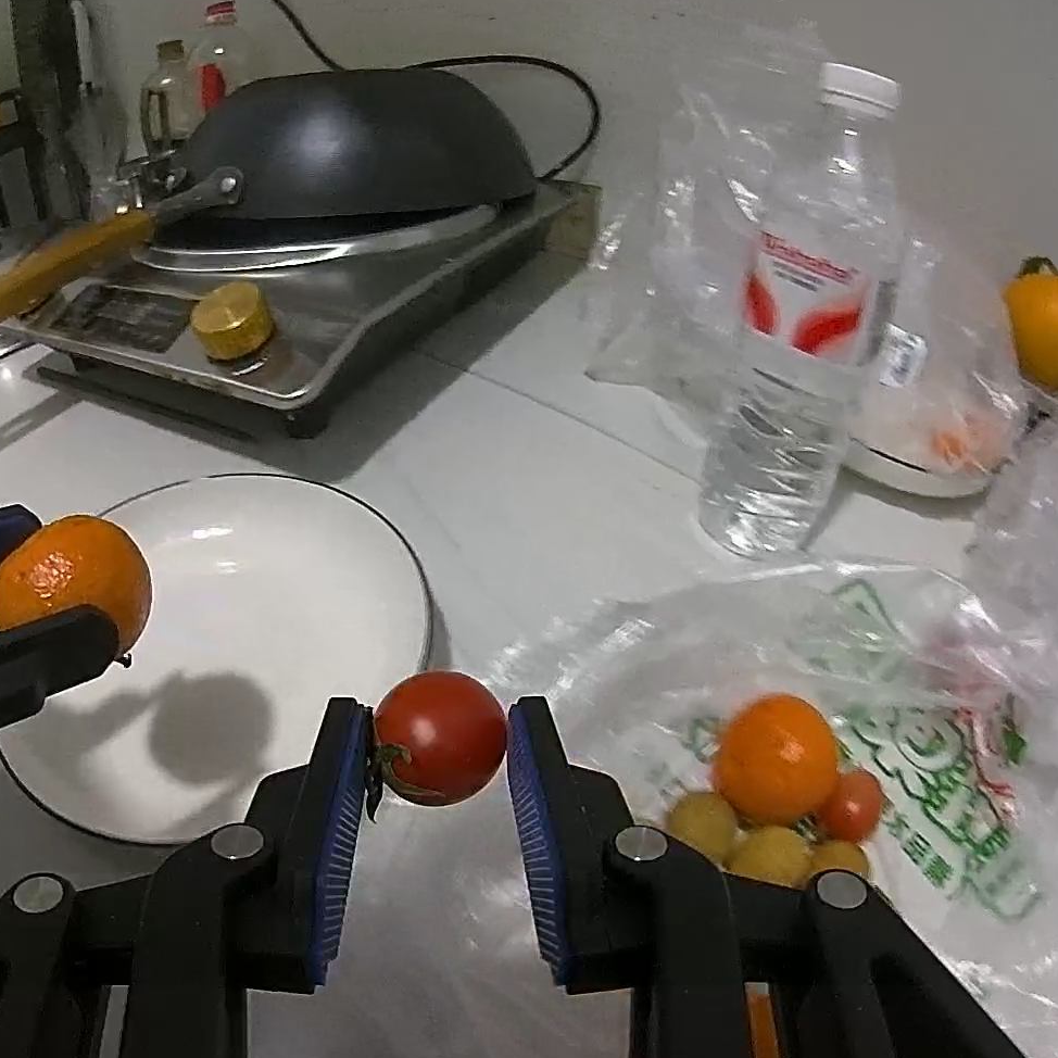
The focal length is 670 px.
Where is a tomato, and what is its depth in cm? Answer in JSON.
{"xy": [442, 738], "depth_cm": 11.4}
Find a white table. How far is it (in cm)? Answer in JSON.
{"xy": [554, 482], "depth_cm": 34.5}
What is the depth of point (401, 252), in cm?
38.0
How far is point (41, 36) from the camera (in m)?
0.675
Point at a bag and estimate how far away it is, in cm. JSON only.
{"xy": [934, 808], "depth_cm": 19.1}
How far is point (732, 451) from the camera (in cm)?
27.9
